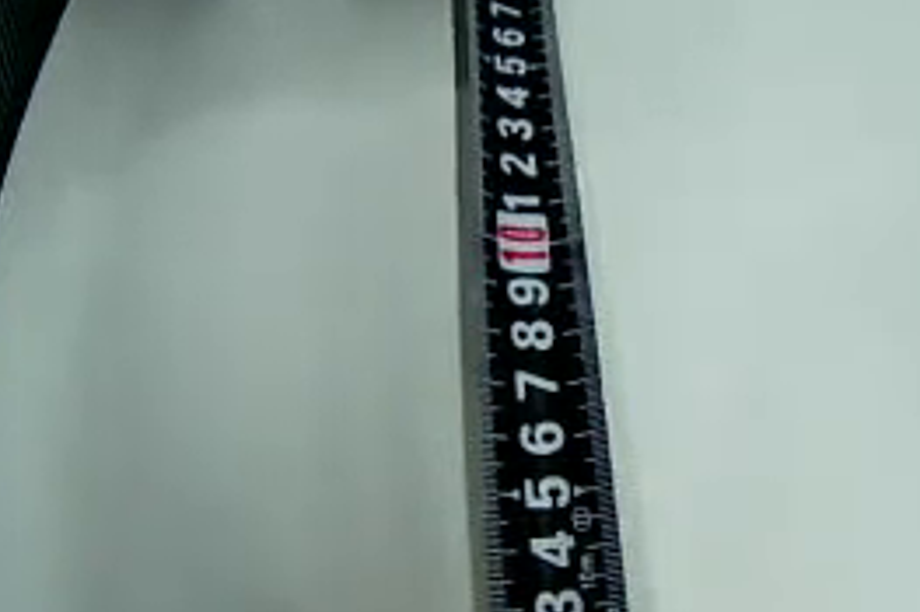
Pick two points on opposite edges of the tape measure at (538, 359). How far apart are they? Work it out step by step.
Actual size: about 2.2 cm
Endpoints: (474, 367), (595, 353)
Apparent size = sqrt((595 - 474)^2 + (367 - 353)^2) = 122 px
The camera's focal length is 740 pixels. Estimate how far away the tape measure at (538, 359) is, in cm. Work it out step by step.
Depth = focal length * actual size / apparent size = 740 * 2.2 / 122 = 13.3 cm
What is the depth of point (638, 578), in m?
0.135
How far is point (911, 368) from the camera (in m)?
0.146
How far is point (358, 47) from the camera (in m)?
0.180
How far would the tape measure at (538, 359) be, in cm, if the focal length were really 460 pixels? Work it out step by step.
Depth = focal length * actual size / apparent size = 460 * 2.2 / 122 = 8.3 cm
